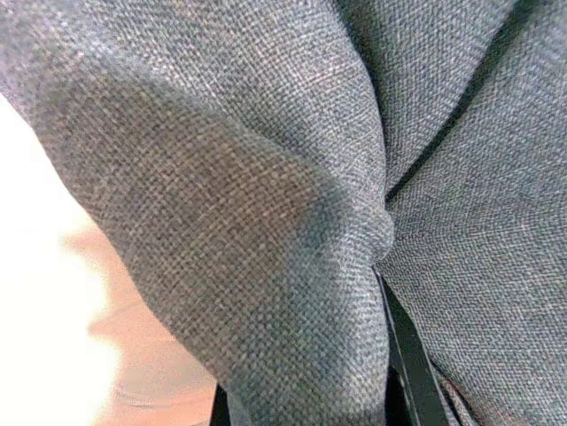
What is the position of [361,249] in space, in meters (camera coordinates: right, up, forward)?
(0.012, -0.007, 0.061)

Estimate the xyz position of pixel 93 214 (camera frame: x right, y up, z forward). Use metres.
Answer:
(-0.033, -0.001, 0.062)

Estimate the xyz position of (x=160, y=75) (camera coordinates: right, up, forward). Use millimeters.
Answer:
(-21, 23, 61)

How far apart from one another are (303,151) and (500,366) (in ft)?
0.224

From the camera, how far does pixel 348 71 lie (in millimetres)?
65

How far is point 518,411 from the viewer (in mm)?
82

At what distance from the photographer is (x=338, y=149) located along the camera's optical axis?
65mm

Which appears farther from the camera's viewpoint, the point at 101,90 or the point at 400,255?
the point at 400,255

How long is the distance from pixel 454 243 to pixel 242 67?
6.3 centimetres

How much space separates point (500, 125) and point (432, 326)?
49mm

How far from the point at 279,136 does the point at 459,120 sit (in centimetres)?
3.7

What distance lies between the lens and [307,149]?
0.064 meters

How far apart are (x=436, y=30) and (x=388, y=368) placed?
0.060 meters

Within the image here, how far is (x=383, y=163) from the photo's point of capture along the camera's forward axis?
0.073 meters

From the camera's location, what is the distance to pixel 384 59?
0.066m

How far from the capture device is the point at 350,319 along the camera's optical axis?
58 mm

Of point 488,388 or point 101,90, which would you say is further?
point 488,388

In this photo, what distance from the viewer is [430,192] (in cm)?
8.2

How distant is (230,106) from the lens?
64 mm

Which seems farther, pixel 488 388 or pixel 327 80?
pixel 488 388

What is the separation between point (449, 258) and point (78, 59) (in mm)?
86
